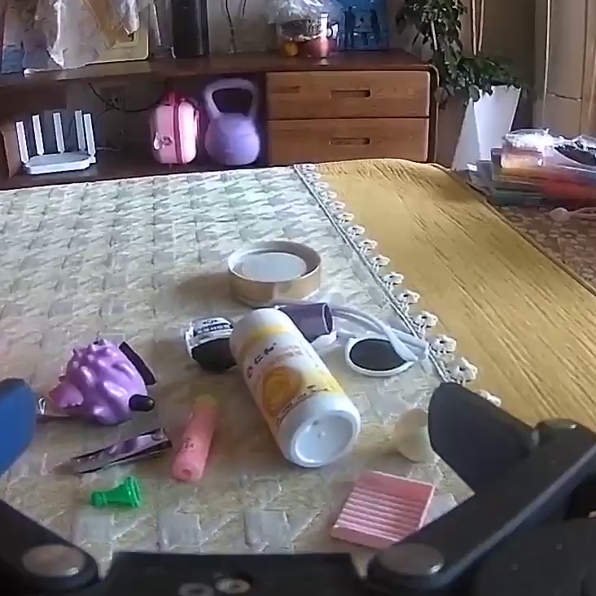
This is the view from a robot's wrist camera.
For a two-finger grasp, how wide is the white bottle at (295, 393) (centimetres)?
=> 4.3 centimetres
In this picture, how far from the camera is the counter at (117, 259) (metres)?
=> 0.564 metres
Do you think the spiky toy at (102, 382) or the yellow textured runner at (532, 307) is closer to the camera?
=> the spiky toy
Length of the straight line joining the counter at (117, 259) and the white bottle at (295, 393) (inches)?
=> 11.9 inches
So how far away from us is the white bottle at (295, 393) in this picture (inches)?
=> 12.0 inches
